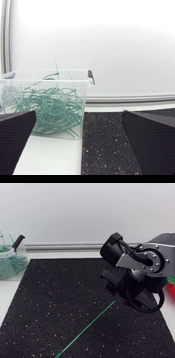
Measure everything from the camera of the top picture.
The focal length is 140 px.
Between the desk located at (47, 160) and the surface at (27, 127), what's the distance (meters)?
About 0.246 m.

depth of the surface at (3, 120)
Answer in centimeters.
6.2 cm from the camera.

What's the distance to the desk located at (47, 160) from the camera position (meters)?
0.282 m, roughly.

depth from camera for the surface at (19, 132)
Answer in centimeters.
Estimated at 7.7 cm.

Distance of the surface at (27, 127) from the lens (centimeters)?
Around 8.8 cm.

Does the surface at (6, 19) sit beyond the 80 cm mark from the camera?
no

